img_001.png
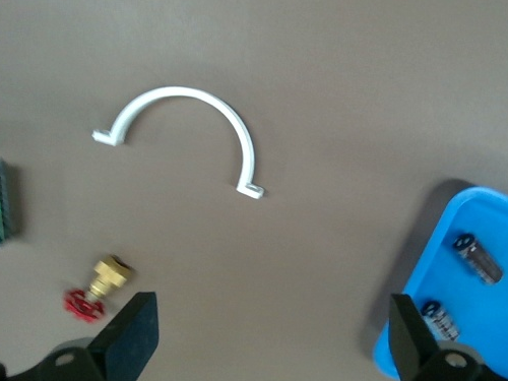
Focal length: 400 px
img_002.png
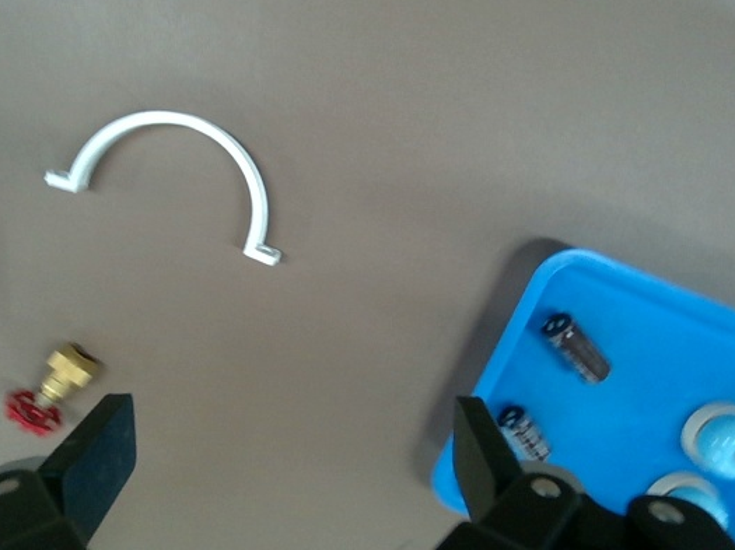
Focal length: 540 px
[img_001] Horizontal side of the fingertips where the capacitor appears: right
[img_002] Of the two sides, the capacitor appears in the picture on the right.
